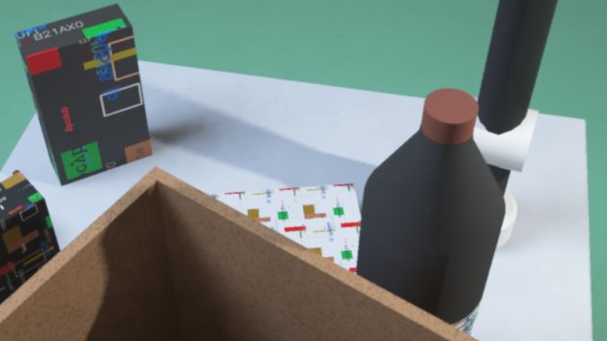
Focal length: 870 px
checking depth order, the surface at column 463, row 215 or the box at pixel column 87, row 92 nearer the camera? Answer: the surface at column 463, row 215
If I'm looking through this camera, how far away is the surface at column 90, row 15 (cm)? Answer: roughly 79.2cm
Which is the closer of the two, the surface at column 111, row 305 or the surface at column 464, row 24? Answer: the surface at column 111, row 305
State how much farther from the camera the surface at column 59, row 151 is than the surface at column 51, row 335. (in cm) Answer: roughly 29.3cm
What is the distance between the camera and the surface at column 542, row 293 (cm)? Answer: roughly 78.7cm
